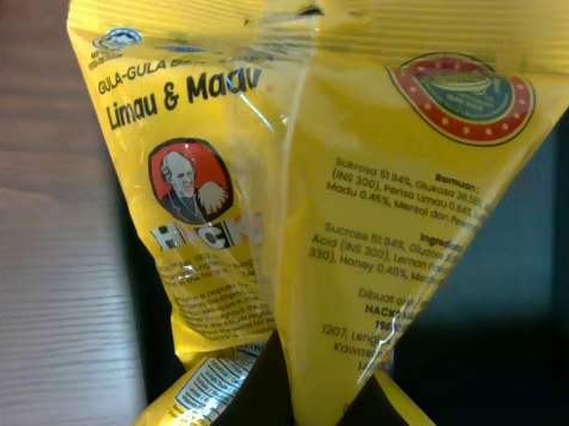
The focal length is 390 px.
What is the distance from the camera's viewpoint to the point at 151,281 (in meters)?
0.19

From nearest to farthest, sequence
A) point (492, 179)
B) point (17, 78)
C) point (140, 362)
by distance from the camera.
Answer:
1. point (492, 179)
2. point (17, 78)
3. point (140, 362)

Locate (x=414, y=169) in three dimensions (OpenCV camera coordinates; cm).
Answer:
(2.2, -0.7, 6.3)

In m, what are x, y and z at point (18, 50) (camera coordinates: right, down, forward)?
(-0.116, -0.071, 0.174)

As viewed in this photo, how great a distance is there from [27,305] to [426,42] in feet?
0.67

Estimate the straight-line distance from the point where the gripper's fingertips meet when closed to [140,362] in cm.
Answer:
13.4

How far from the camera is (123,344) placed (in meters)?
0.20

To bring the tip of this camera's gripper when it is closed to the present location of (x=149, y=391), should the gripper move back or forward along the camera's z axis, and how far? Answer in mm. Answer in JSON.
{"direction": "forward", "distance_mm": 104}

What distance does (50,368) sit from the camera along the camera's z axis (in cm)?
19.5

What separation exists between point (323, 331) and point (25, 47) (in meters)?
0.19

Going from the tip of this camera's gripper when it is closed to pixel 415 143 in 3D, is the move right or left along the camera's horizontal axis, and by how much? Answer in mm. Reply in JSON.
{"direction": "right", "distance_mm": 17}

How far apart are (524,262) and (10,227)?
0.847 ft

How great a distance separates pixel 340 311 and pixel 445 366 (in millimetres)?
177

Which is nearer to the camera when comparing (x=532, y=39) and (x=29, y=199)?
(x=532, y=39)

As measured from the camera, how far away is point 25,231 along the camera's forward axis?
0.18m

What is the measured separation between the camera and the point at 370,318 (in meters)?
0.06

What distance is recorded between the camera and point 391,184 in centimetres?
6.3

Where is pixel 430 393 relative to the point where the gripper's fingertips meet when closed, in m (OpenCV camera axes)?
(0.076, 0.066, 0.111)

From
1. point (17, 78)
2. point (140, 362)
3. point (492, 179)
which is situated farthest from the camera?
point (140, 362)

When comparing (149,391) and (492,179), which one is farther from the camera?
(149,391)

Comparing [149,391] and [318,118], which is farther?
[149,391]

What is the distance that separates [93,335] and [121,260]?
0.133 ft

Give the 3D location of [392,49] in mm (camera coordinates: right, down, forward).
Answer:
(22, -34, 78)

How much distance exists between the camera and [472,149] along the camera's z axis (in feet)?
0.21

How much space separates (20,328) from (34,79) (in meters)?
0.12

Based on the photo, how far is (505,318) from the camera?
204 mm

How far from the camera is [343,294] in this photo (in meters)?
0.06
